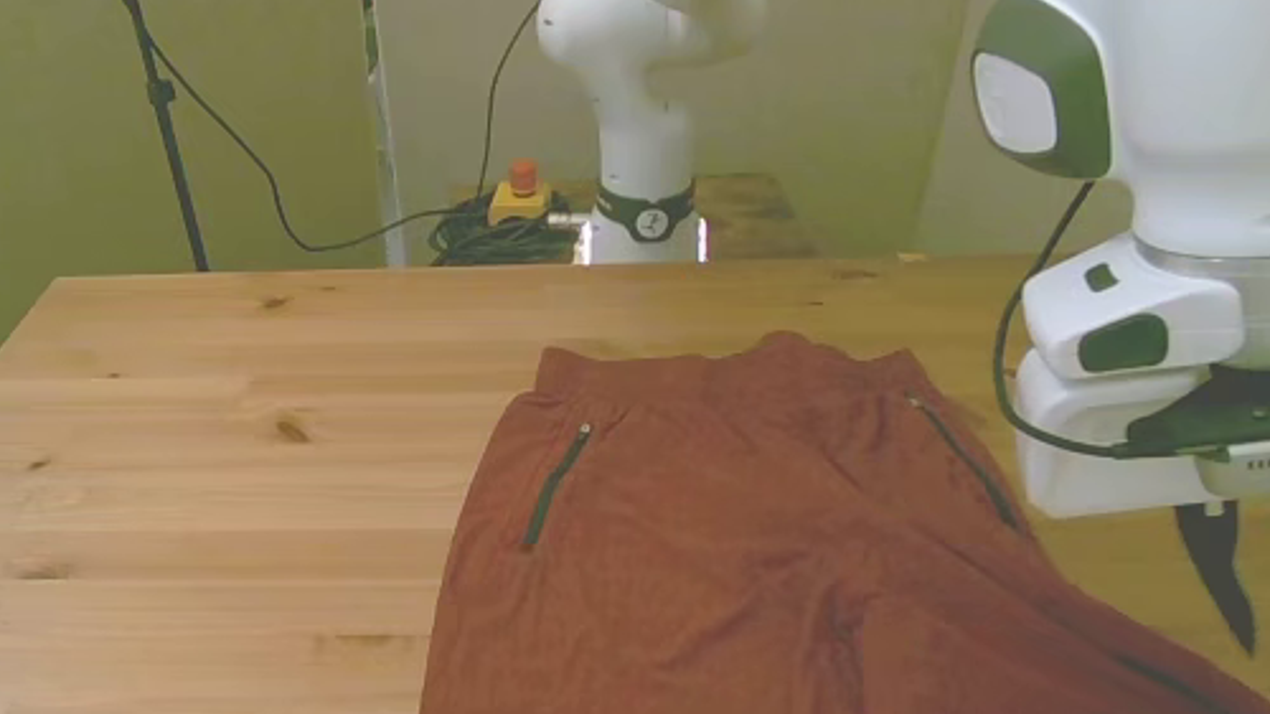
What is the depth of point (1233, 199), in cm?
36.1
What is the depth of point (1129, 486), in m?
0.436
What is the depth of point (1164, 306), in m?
0.384
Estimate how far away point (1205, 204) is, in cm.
36.9
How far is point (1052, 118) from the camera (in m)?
0.414
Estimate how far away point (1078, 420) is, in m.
0.429
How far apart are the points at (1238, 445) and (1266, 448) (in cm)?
1.0
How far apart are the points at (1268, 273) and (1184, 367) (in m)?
0.051
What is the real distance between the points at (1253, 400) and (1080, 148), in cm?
12.4
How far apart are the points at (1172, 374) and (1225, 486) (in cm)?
6.6
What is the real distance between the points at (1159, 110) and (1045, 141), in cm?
6.0
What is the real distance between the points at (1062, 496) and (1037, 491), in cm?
1.1
